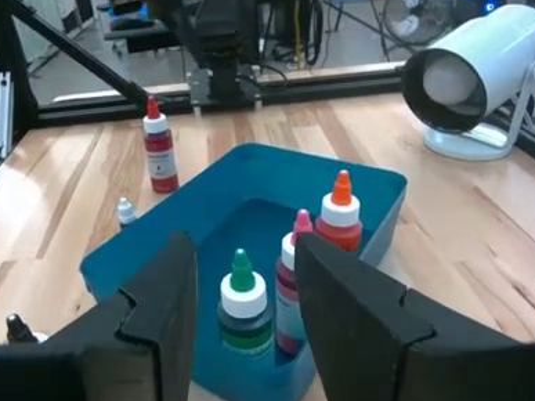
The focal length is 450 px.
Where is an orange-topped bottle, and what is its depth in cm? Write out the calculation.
Position in the image: (338, 223)
Edge pixels: (321, 210), (360, 210)
Apparent size = 360 - 321 = 39 px
True size: about 2.7 cm
Depth = focal length * true size / apparent size = 450 * 2.7 / 39 = 31.2 cm
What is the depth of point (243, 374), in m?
0.271
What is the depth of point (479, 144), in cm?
56.8
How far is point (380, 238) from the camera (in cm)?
36.9
